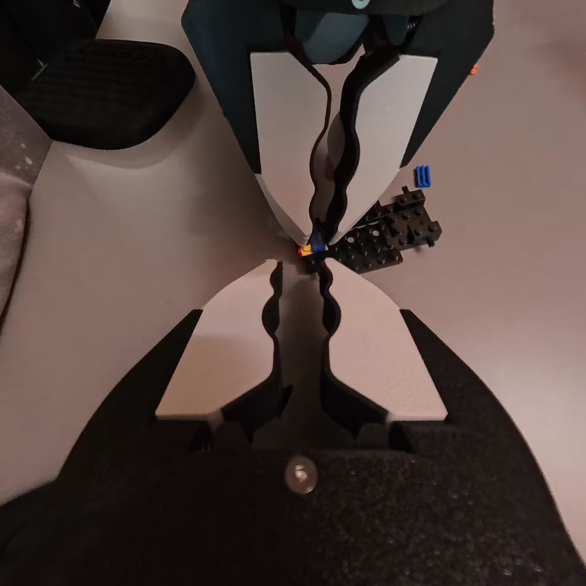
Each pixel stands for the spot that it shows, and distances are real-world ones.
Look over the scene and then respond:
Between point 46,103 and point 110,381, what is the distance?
10.66 inches

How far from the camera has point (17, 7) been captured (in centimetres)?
60.0

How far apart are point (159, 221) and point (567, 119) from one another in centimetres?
29.1

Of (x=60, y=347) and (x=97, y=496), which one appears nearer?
(x=97, y=496)

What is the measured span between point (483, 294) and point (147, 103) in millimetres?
294

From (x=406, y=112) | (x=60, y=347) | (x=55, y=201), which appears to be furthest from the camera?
(x=55, y=201)

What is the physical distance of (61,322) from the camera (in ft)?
0.62

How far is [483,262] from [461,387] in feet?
0.37

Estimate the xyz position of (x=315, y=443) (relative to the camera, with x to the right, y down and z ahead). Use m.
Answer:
(0.012, 0.073, 0.138)

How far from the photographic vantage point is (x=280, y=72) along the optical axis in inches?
3.44

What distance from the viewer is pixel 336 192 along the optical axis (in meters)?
0.14

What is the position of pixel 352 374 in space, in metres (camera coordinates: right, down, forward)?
(0.016, 0.021, 0.073)

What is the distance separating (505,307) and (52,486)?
24.7cm

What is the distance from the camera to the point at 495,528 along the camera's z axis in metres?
0.04

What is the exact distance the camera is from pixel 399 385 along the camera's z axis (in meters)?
0.07

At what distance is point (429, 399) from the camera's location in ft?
0.22

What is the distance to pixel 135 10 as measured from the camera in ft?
1.10

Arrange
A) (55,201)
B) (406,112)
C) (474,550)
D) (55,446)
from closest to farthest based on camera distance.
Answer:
(474,550)
(406,112)
(55,446)
(55,201)

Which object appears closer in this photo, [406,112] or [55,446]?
[406,112]

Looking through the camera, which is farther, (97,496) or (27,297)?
(27,297)

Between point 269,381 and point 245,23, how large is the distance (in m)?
0.10

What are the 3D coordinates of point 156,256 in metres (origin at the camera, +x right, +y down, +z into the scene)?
(-0.094, -0.026, 0.195)

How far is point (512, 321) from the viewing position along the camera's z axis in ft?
0.46
